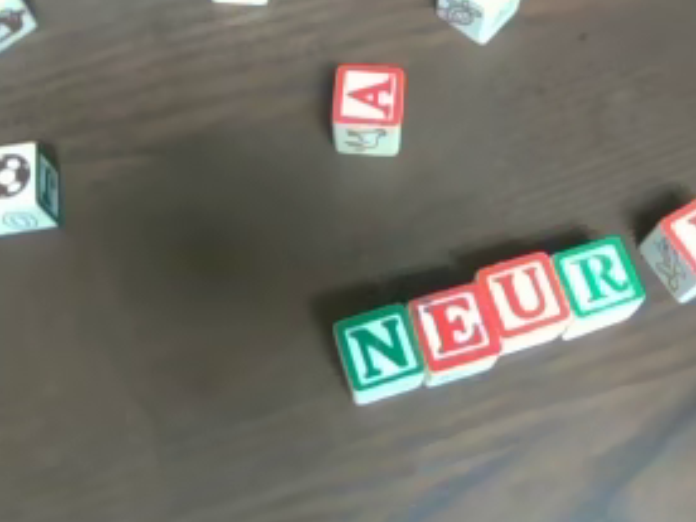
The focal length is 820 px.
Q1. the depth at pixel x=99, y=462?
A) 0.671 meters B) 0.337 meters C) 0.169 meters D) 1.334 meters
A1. B

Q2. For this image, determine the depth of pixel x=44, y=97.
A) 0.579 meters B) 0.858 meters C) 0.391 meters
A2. C

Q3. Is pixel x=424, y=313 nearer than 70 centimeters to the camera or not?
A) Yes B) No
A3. A

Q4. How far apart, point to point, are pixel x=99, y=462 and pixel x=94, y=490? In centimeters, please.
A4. 1.1 centimeters

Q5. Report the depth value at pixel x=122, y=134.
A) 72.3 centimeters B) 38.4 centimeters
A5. B

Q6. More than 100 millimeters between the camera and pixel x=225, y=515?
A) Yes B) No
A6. A

